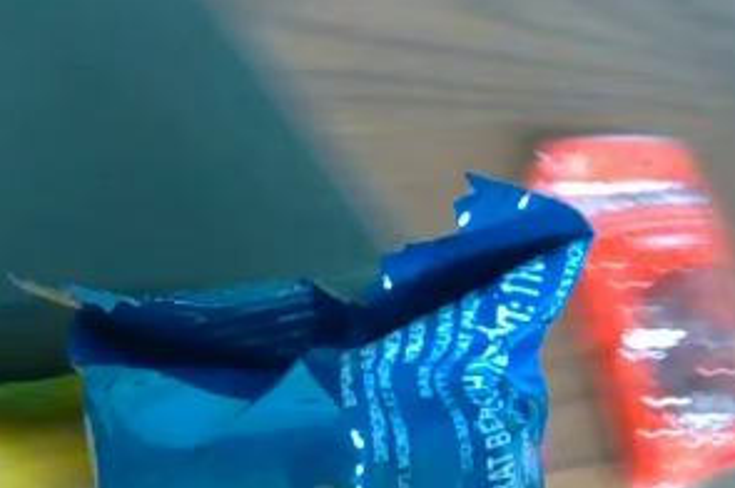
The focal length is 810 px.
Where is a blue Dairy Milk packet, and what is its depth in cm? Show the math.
Pixel: (317, 427)
Edge pixels: (89, 416), (538, 457)
Size in the image = √((538 − 89)² + (457 − 416)²) = 451 px
True size ≈ 4.0 cm
Distance = focal length × true size / size in the image = 810 × 4.0 / 451 = 7.2 cm
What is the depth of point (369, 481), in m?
0.07
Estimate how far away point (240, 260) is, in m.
0.31
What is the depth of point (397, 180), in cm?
35.7
